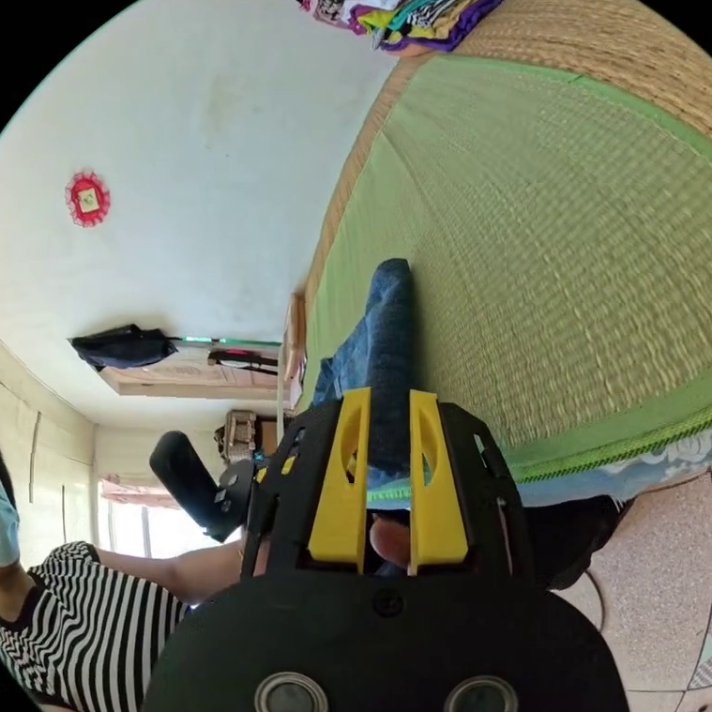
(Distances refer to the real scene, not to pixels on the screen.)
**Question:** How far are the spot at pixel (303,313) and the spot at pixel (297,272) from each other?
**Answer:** 28.0 centimeters

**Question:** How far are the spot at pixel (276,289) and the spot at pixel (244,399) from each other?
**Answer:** 205.8 centimeters

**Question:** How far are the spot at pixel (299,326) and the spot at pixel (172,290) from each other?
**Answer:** 97.8 centimeters

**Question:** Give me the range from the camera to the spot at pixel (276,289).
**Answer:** 183.2 centimeters

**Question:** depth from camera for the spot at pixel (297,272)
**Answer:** 173.4 centimeters

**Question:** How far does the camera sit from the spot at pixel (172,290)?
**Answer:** 161.6 centimeters

